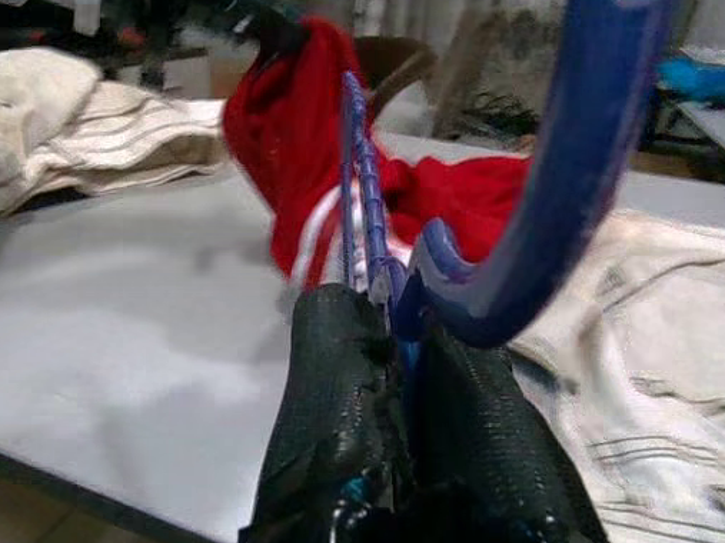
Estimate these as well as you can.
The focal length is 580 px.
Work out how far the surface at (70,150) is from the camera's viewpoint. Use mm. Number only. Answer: 532
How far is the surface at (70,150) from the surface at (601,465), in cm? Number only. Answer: 51.4
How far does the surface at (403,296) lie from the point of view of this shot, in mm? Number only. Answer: 81
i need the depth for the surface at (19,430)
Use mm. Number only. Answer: 244
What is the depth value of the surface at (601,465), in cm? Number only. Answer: 22.0
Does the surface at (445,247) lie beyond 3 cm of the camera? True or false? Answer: true
